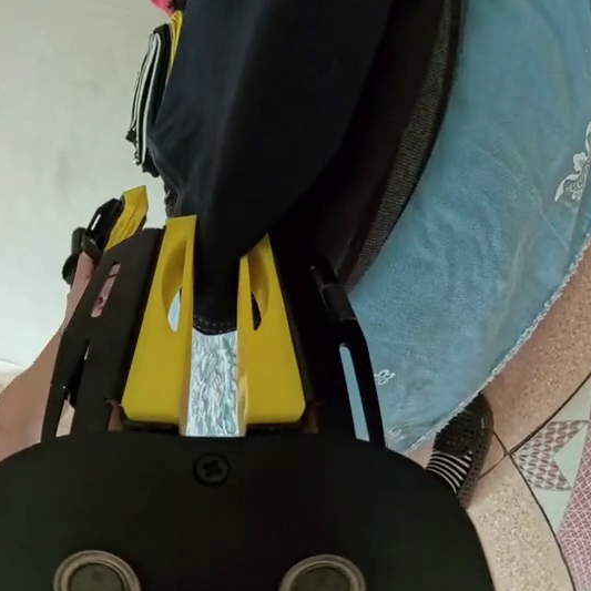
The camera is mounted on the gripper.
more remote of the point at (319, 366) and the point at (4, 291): the point at (4, 291)
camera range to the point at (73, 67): 66.8 cm
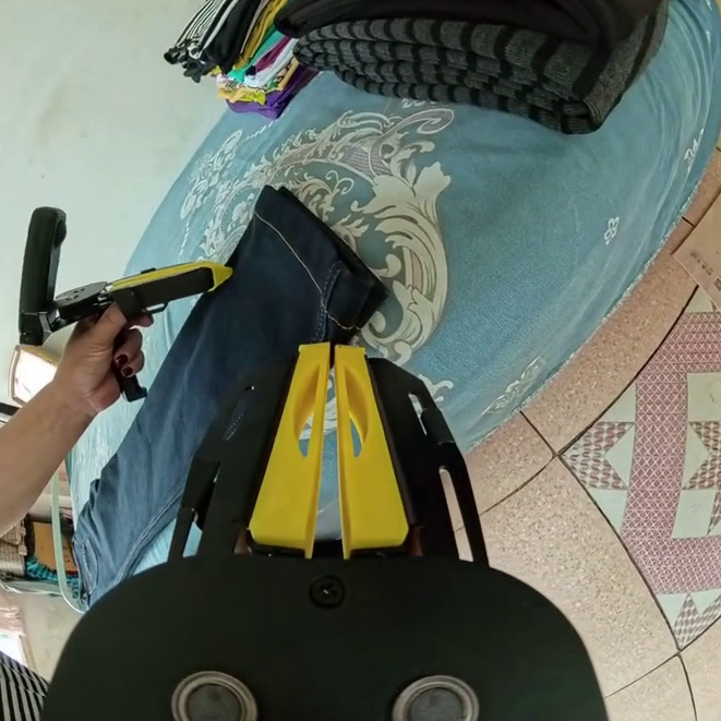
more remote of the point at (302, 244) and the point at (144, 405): the point at (144, 405)
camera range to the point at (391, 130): 24.2 cm
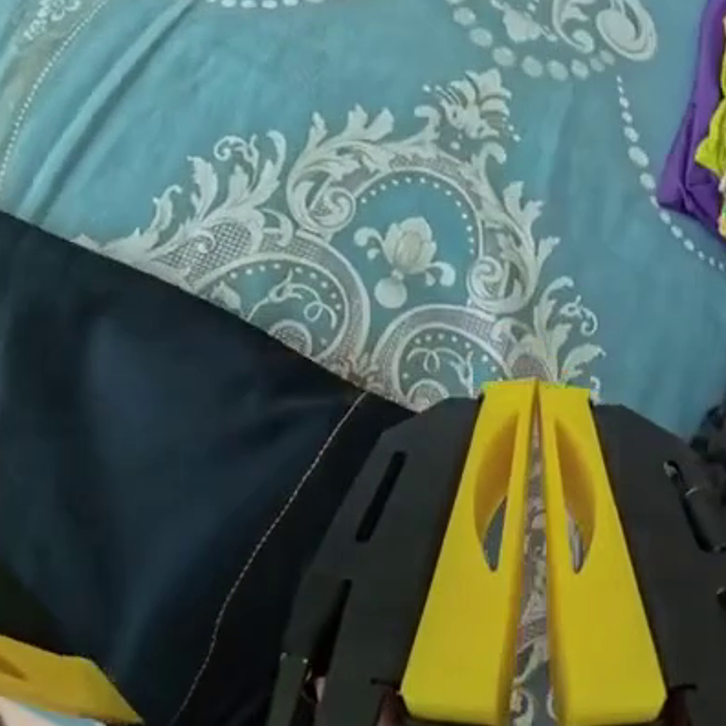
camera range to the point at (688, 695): 4.7 cm
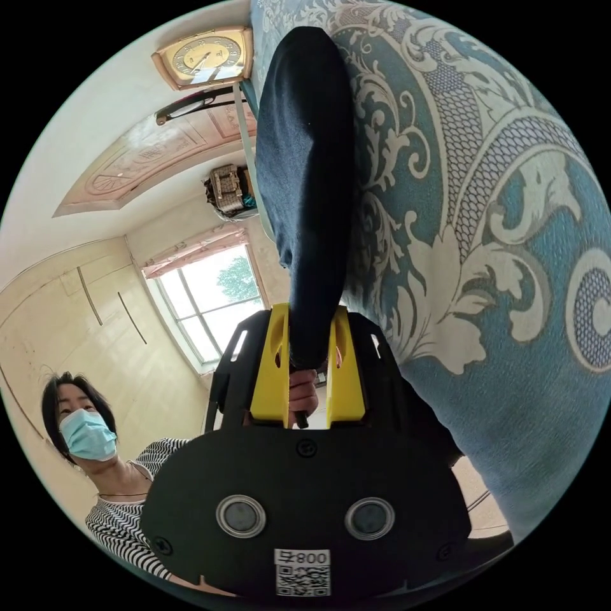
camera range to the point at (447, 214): 6.1 cm
